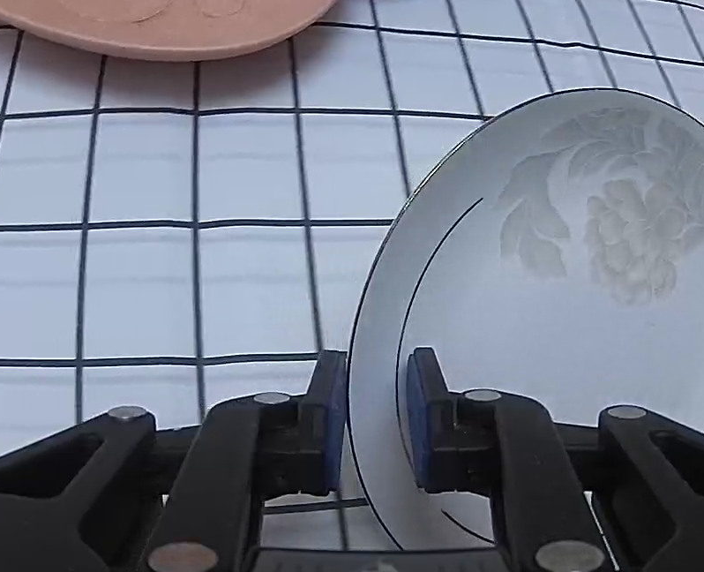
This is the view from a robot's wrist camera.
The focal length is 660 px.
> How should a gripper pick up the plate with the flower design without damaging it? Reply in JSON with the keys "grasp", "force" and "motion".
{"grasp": "pinch the rim between the two jaws", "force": "gentle but firm enough to prevent slipping", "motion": "lift slowly and keep it level"}
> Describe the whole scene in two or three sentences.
A black two-jaw gripper is positioned at the rim of a white plate with a pale floral design and thin dark lines. The plate is on a white cloth with a dark grid pattern. Part of a smooth pinkish-orange object shows at the top left.
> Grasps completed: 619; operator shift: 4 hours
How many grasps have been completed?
619 grasps
> Guess how far the checked cloth at <31, 193> is from the lens. (in centimeters) A rough figure will do.
21cm
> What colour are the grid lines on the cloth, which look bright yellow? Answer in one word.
Black
> How far back from the lens is the spot at <535, 52> in centimeters? A rough figure will do.
29cm
